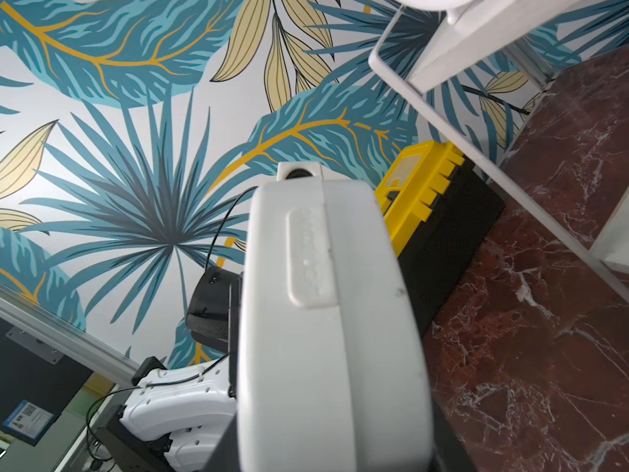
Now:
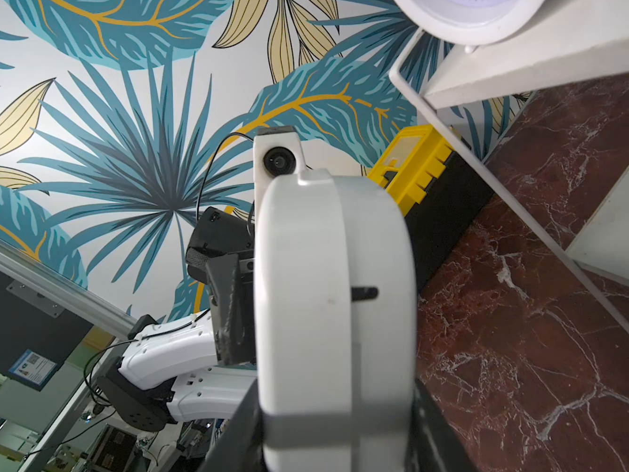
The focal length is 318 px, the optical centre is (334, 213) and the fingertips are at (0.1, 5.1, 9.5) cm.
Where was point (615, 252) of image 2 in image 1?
out of view
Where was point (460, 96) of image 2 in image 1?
[445, 68]
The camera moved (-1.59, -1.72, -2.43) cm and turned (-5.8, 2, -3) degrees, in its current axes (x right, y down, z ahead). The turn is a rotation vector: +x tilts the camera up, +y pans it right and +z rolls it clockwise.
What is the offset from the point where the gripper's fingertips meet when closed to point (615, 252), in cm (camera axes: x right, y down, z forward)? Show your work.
In image 1: out of view, so can't triangulate
Depth ~ 22.2 cm
Right of the camera = (x - centre x) * depth / focal length = (615 - 334) * 22.2 / 318 = 19.6 cm
Down from the camera = (y - centre y) * depth / focal length = (252 - 213) * 22.2 / 318 = 2.7 cm
From the fingertips = (right, down, depth) - fingertips = (19.6, 2.7, 22.2) - (0.1, 5.1, 9.5) = (19.5, -2.4, 12.7) cm
Would the fingertips close on that exact spot? no
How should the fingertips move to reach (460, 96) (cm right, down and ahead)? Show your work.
In image 1: (445, 68)
Lens distortion: small
With the camera's turn undone = (445, 68) rotated by (5.8, -2, 3) degrees = (447, 35)
Disparity in y = 35 - 96 = -61 px
Pixels from centre = 35 - 213 = -178 px
Depth = (focal length * move down - pixels from centre * move ahead) / disparity = (318 * (-1.72) - (-178) * (-2.43)) / (-61) = (-546.96 - 432.54) / (-61) = -979.5 / (-61) = 16.1 cm
Right of the camera ~ 6.4 cm
Down from the camera ~ -5.5 cm
From the fingertips = (right, down, depth) - fingertips = (6.4, -5.5, 16.1) - (0.1, 5.1, 9.5) = (6.3, -10.6, 6.6) cm
Would the fingertips close on that exact spot? no
